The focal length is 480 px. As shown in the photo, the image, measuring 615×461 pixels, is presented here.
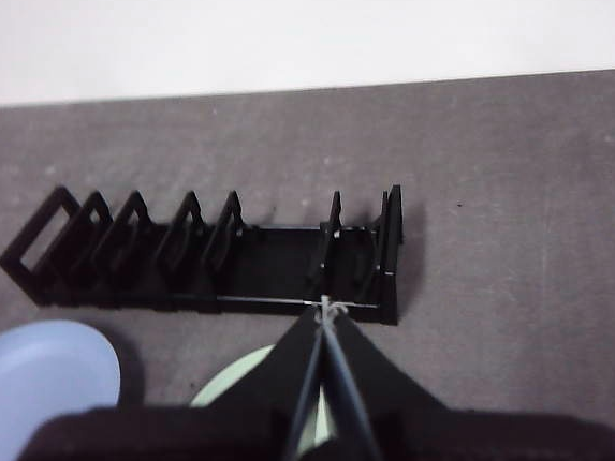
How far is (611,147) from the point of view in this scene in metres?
0.580

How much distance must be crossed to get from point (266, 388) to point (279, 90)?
76.6cm

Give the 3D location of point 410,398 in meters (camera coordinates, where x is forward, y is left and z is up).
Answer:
(0.083, -0.018, -0.029)

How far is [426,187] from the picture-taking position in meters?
0.589

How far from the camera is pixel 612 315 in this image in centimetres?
43.1

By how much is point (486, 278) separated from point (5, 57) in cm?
86.2

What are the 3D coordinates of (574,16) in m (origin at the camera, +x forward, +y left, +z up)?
(0.645, -0.365, 0.293)

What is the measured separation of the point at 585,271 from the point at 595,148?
0.201 meters

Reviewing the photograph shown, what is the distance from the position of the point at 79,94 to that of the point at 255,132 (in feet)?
1.226

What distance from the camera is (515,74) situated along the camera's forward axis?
2.375 ft

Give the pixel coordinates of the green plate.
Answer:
(228, 377)

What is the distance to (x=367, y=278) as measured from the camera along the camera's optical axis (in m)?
0.481

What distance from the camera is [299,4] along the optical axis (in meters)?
0.703

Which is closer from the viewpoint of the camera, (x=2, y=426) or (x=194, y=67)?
(x=2, y=426)

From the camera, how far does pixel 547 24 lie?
2.163 feet

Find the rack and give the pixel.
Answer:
(214,257)

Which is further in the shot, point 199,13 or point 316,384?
point 199,13

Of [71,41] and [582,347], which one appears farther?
[71,41]

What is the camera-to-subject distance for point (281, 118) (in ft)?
2.448
